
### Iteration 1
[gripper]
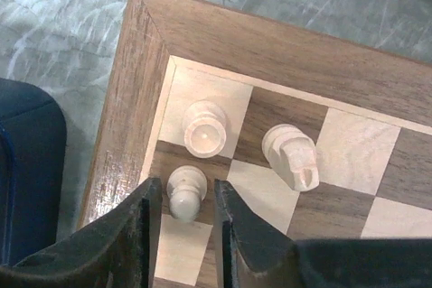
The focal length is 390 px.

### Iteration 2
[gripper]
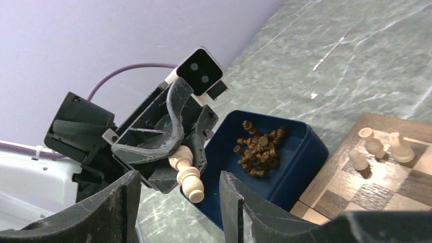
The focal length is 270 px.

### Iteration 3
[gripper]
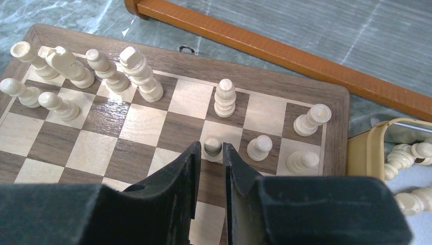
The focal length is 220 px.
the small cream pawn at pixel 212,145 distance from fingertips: 0.3 cm.
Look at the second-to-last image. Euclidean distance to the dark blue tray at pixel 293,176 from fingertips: 24.1 cm.
